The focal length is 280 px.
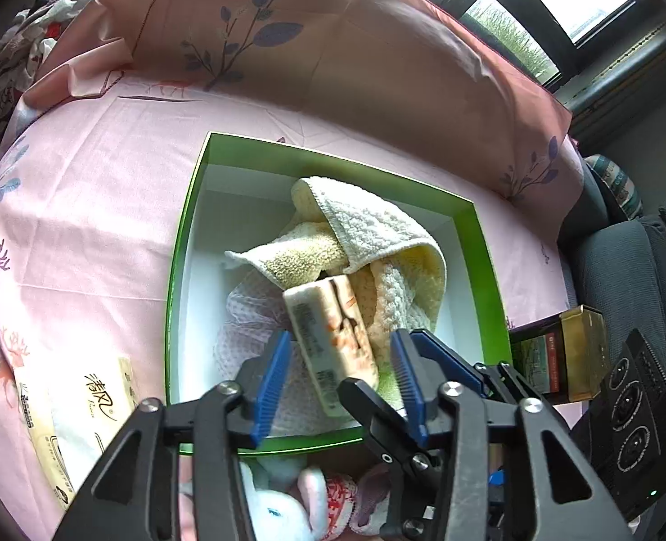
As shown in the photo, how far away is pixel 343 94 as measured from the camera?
1.106 feet

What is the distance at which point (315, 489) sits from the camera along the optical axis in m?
0.109

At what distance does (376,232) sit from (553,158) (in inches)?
20.74

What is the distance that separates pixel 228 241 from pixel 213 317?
0.064 m

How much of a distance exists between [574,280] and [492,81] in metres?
0.663

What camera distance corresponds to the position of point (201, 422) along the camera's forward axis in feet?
0.206

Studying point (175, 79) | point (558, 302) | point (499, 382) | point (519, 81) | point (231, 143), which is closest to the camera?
point (499, 382)

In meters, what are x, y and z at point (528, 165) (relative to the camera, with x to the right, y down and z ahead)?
(0.393, -0.213, 0.427)

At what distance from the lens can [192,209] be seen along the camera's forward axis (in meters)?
0.162

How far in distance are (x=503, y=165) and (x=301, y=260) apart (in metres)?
0.476

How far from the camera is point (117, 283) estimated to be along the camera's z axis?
162 mm

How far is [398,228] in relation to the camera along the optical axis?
6.80 inches

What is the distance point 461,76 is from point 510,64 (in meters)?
0.147

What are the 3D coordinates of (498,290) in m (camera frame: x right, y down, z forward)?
(0.159, 0.020, 0.231)

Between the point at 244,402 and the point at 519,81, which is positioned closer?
the point at 244,402

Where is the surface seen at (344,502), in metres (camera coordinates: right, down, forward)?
(0.006, 0.161, 0.141)

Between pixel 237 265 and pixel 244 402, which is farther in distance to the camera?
pixel 237 265

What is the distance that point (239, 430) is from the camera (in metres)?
0.065

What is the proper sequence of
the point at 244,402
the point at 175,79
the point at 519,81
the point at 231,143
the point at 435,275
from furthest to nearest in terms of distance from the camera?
the point at 519,81 > the point at 175,79 > the point at 435,275 > the point at 231,143 > the point at 244,402

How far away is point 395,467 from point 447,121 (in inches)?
18.06

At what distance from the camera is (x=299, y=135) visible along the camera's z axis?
292mm

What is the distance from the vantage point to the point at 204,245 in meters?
0.203

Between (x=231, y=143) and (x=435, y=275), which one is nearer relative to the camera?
(x=231, y=143)
